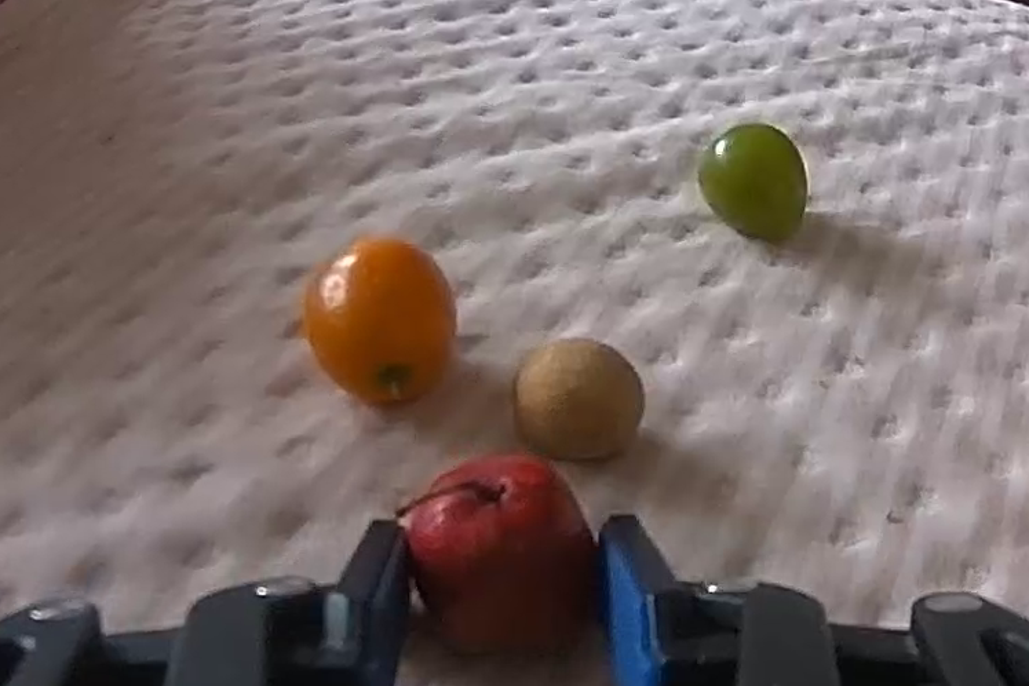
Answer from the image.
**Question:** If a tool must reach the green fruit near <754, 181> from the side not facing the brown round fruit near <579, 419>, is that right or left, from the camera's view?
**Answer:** right

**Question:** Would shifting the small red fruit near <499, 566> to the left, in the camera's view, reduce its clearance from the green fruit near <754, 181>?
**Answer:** no

